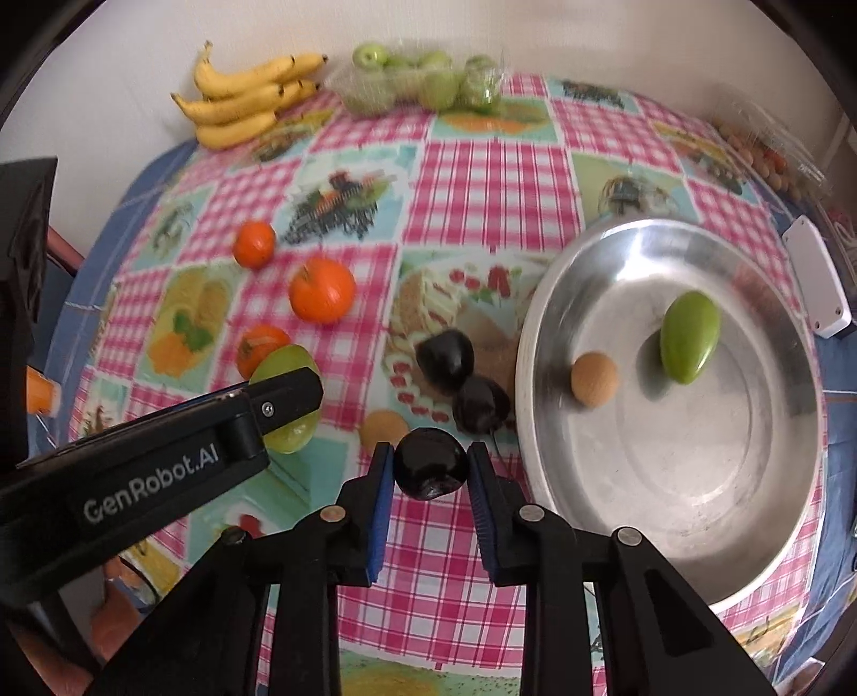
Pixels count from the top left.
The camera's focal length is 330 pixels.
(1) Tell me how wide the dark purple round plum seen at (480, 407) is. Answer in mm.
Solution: 26 mm
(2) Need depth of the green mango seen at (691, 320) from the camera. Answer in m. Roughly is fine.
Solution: 0.13 m
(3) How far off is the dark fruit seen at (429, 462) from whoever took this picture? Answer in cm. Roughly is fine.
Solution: 11 cm
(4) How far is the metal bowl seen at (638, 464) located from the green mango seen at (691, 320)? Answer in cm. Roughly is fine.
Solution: 8 cm
